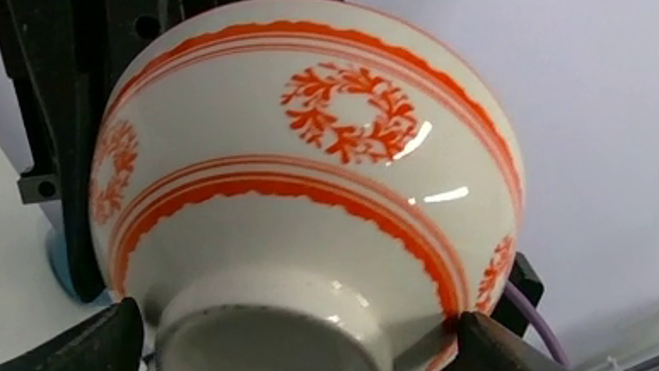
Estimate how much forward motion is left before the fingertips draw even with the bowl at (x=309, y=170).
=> 0.3 in
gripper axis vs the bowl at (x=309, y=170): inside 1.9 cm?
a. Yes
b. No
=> b. No
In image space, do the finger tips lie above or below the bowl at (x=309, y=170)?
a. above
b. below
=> b. below
